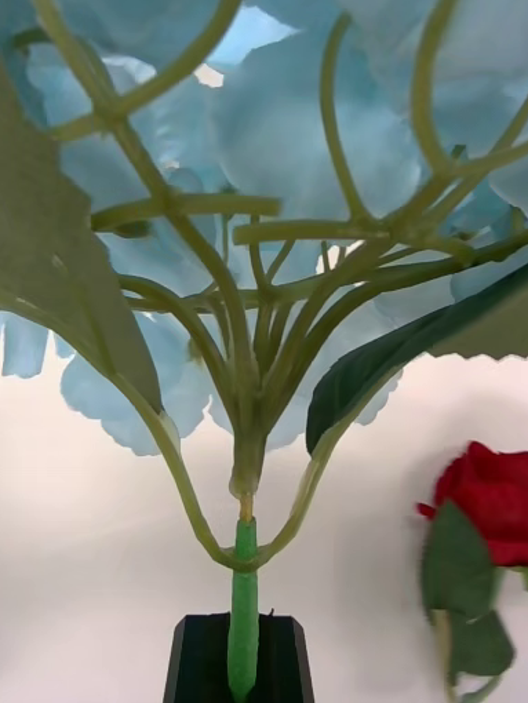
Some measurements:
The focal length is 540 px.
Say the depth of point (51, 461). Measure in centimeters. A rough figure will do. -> About 30 cm
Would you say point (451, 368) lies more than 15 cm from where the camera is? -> Yes
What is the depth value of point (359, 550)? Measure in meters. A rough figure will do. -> About 0.32 m
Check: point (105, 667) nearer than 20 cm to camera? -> No
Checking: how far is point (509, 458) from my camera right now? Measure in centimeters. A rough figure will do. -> About 29 cm
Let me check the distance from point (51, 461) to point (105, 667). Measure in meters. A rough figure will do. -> About 0.11 m
